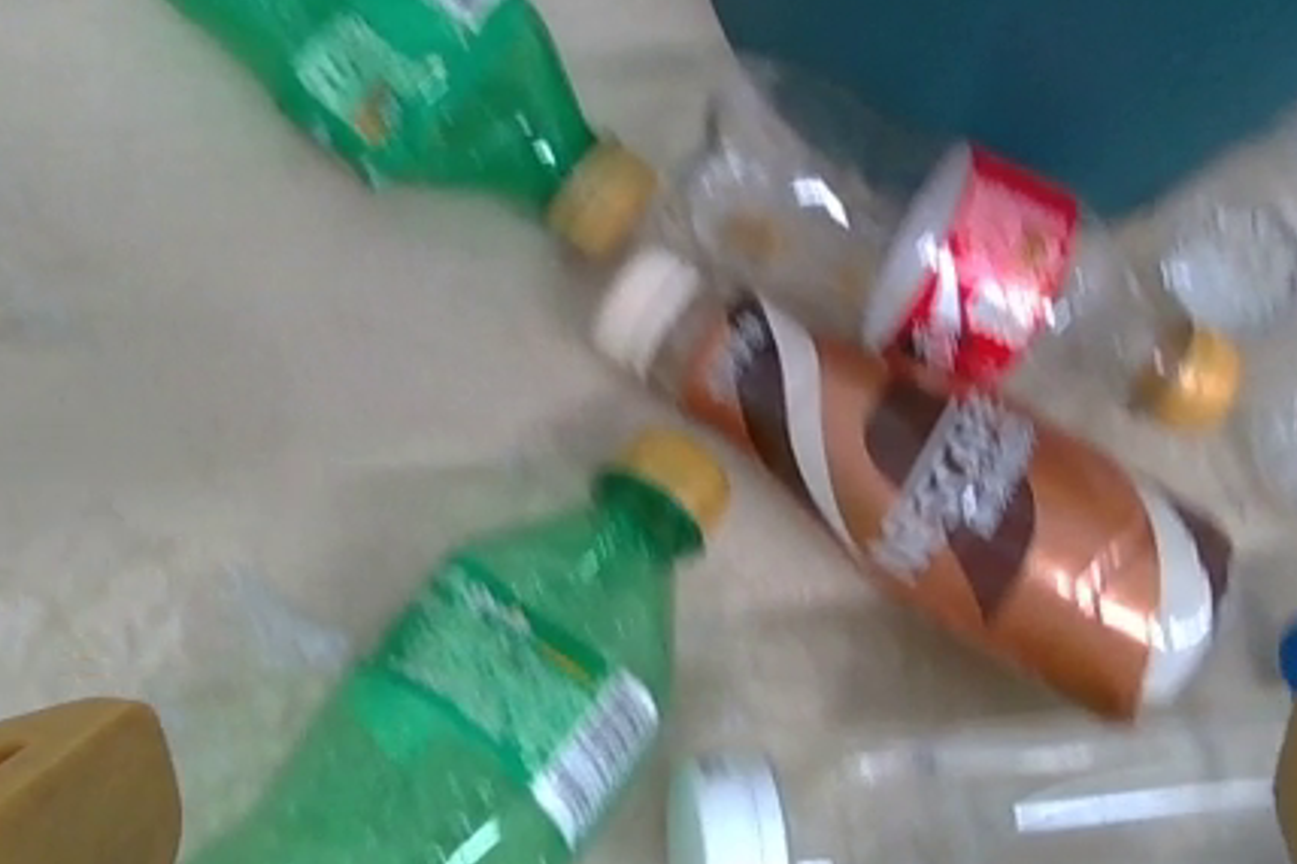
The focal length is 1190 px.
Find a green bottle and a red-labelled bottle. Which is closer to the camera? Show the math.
Green bottle: at (431, 786), depth ≈ 21.8 cm
Red-labelled bottle: at (977, 259), depth ≈ 29.2 cm
Comparison: 21.8 < 29.2
Closer: green bottle
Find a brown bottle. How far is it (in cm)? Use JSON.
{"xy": [977, 513], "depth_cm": 27.0}
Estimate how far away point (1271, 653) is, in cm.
33.2
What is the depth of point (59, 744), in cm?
8.2
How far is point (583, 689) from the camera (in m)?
0.236
